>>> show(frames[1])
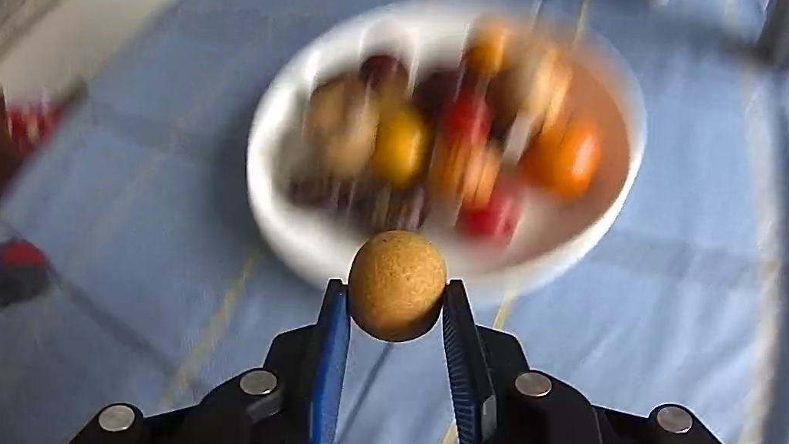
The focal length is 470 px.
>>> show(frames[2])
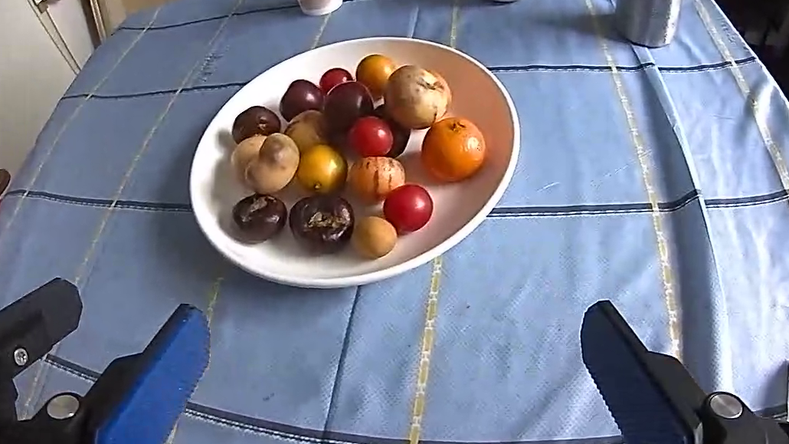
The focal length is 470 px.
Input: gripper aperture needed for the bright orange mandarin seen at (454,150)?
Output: It measures about 4.6 cm.
